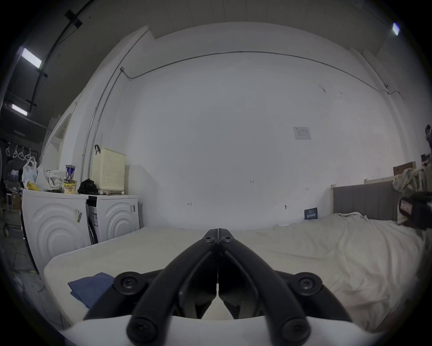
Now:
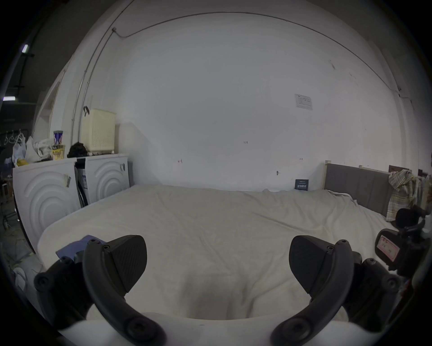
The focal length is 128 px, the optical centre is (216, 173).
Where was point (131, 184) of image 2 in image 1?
[141, 226]
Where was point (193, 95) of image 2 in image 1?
[199, 139]
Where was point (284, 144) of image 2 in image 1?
[289, 178]
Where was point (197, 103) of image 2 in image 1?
[203, 148]
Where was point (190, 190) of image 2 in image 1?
[201, 232]
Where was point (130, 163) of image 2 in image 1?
[140, 204]
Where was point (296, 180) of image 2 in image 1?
[305, 211]
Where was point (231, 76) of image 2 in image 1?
[232, 119]
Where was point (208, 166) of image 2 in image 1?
[217, 208]
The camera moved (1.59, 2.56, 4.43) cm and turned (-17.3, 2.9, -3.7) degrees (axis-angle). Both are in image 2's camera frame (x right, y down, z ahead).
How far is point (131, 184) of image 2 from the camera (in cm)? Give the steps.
In image 1: (141, 226)
Lens distortion: too large to triangulate
Depth ≈ 137.2 cm
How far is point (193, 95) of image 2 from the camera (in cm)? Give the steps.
In image 1: (199, 139)
Lens distortion: too large to triangulate
Depth ≈ 115.4 cm
